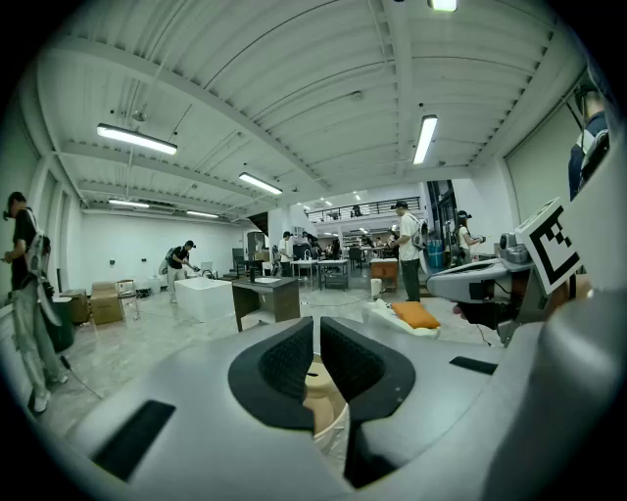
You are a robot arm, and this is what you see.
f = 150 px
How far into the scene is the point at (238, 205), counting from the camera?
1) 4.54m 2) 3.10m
1
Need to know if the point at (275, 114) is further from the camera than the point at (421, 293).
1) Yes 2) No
2
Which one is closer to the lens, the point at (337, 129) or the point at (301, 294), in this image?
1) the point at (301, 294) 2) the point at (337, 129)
2
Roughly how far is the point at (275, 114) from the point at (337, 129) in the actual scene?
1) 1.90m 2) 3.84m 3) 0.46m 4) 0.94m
4
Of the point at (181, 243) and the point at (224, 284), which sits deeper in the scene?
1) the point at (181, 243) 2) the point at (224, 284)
1
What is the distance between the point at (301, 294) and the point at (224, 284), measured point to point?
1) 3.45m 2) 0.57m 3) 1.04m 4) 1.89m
4
